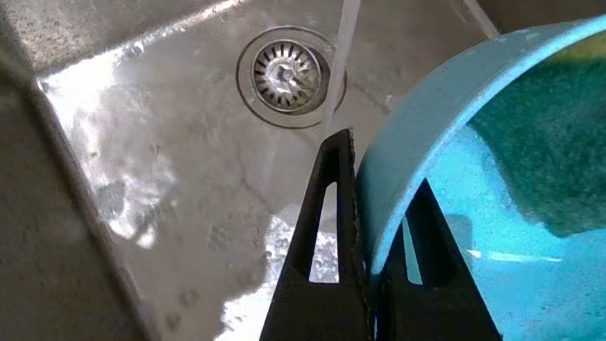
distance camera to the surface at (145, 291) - 396 mm
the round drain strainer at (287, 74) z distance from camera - 469 mm
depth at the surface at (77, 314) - 301 mm
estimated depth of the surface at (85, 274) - 348 mm
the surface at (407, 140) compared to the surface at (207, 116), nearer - the surface at (407, 140)
